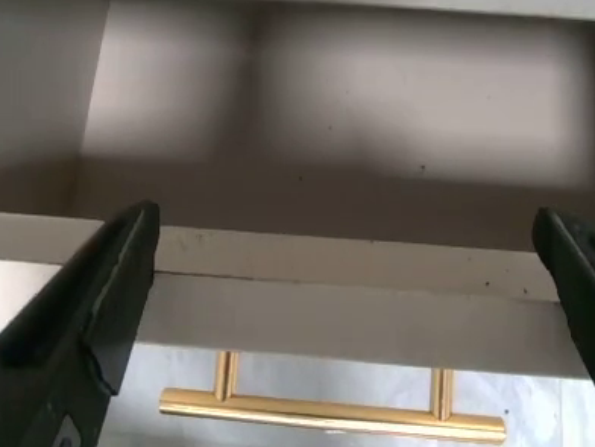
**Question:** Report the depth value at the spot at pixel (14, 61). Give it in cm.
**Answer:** 24.8 centimetres

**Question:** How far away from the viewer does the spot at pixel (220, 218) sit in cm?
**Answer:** 28.4 centimetres

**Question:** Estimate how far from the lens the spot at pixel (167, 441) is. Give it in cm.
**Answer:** 60.8 centimetres

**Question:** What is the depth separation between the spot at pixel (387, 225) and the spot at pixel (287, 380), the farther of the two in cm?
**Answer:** 35.2 centimetres

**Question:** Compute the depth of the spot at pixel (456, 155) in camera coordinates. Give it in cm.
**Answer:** 29.8 centimetres

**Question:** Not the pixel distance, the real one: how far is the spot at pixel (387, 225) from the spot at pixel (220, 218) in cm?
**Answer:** 9.5 centimetres

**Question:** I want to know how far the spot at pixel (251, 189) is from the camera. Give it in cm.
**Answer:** 29.1 centimetres

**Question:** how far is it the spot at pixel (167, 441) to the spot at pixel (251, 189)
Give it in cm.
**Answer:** 44.7 centimetres

